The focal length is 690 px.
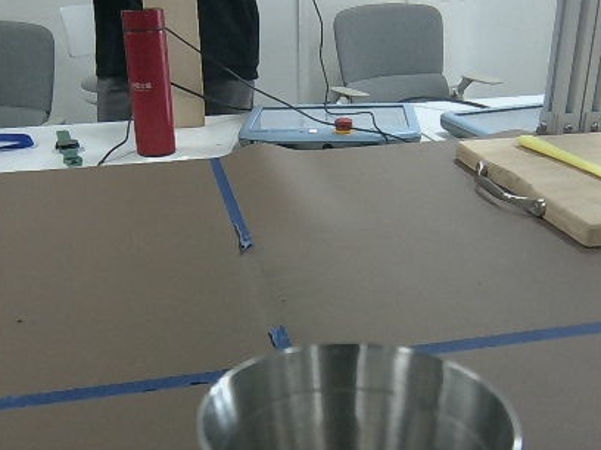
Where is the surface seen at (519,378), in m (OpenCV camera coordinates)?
(0.147, 0.104, 0.459)

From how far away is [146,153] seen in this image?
1.181m

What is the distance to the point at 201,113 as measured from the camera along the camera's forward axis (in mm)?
1311

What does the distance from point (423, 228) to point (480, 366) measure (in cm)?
25.7

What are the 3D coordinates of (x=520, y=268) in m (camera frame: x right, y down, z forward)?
(0.193, 0.038, 0.603)

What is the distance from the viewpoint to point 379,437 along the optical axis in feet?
0.848

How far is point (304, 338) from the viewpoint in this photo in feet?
1.683

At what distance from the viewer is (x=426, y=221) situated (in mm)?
730

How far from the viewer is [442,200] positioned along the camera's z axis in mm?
807

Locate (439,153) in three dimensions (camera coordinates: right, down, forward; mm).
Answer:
(211, -108, 1052)

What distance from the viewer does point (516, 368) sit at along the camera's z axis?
0.470m

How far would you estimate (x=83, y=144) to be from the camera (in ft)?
4.150

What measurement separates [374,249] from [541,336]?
0.198 metres

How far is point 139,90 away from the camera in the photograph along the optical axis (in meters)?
1.134

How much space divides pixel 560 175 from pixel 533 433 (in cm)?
40.0
